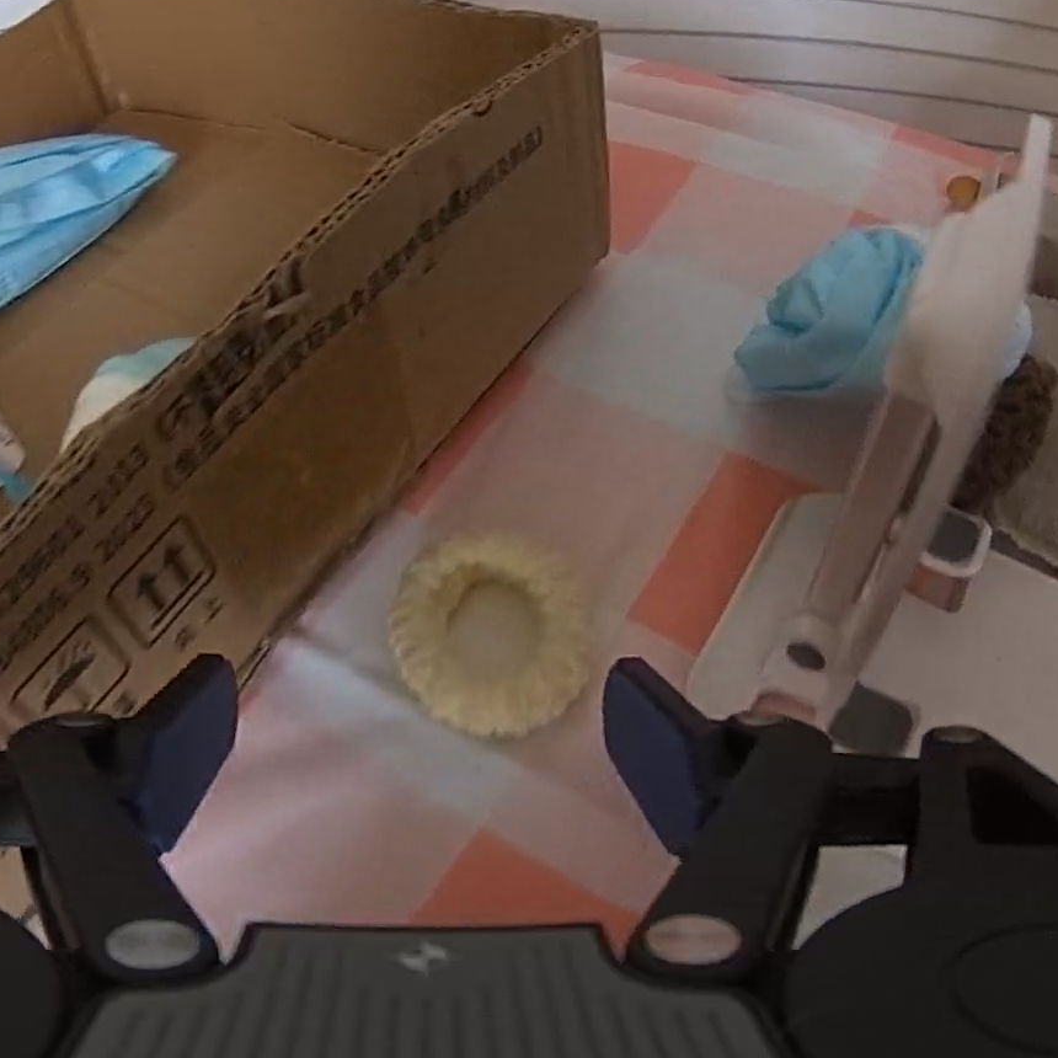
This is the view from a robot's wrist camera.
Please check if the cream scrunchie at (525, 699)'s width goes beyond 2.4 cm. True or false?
true
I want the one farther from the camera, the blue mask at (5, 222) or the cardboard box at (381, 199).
It would be the blue mask.
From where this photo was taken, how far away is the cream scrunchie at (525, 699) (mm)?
About 177 mm.
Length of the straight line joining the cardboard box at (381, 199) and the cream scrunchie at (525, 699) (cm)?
Best guess: 10.0 cm.
